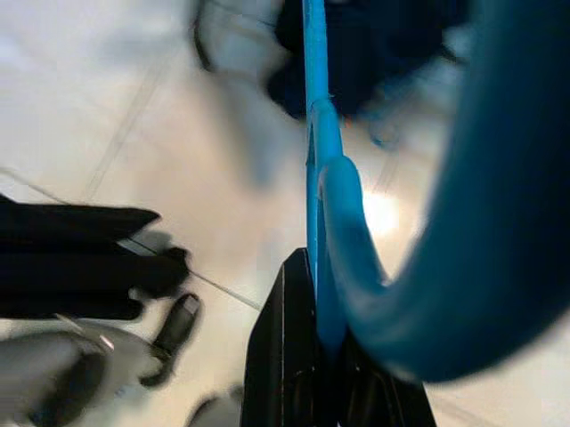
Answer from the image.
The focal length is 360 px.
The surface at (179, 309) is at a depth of 71.9cm.
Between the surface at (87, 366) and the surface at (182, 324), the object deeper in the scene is the surface at (182, 324).
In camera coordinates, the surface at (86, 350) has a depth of 41.4cm.
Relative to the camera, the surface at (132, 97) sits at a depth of 87.4cm.
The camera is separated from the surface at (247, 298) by 75.5cm.
